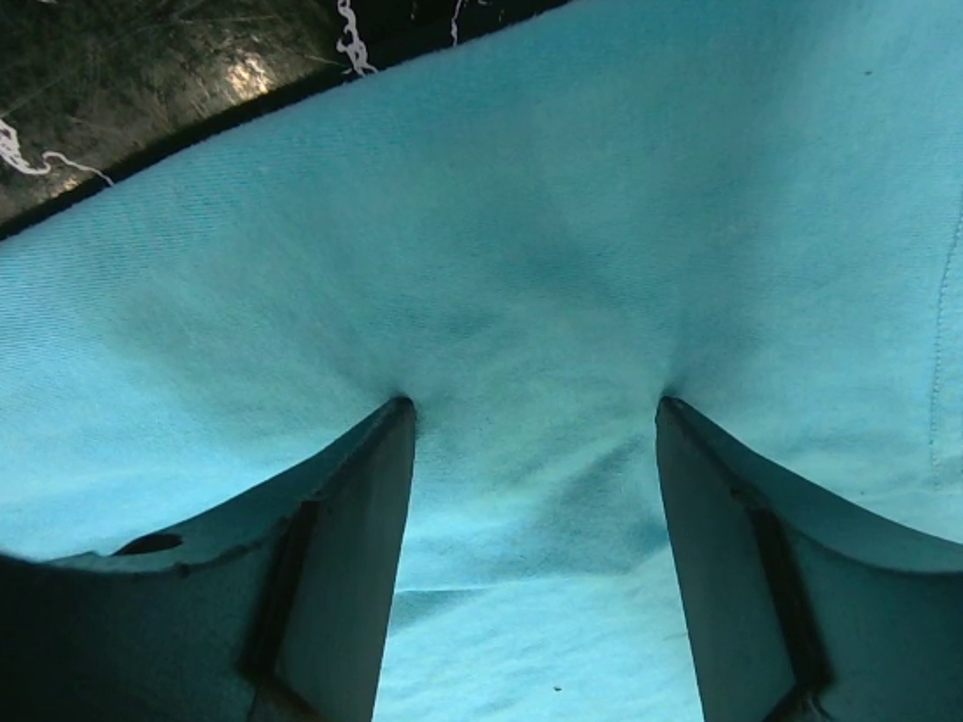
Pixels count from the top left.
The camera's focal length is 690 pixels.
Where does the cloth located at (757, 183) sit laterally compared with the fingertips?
Around 3.9 cm to the right.
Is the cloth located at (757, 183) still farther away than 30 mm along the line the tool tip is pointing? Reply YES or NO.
NO
